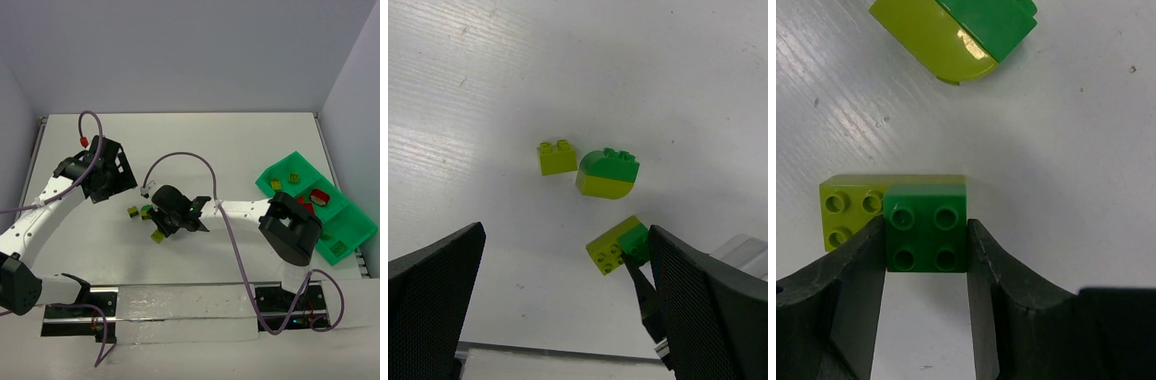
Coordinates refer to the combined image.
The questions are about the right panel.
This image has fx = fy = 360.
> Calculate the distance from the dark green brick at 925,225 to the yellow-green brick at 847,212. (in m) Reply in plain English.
In the real scene, the dark green brick at 925,225 and the yellow-green brick at 847,212 are separated by 0.041 m, point to point.
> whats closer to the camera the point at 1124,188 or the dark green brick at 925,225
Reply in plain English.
Depth-wise, of the point at 1124,188 and the dark green brick at 925,225, the nearer is the dark green brick at 925,225.
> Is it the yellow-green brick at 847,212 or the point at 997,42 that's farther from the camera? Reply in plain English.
Of the yellow-green brick at 847,212 and the point at 997,42, the more distant from the viewpoint is the yellow-green brick at 847,212.
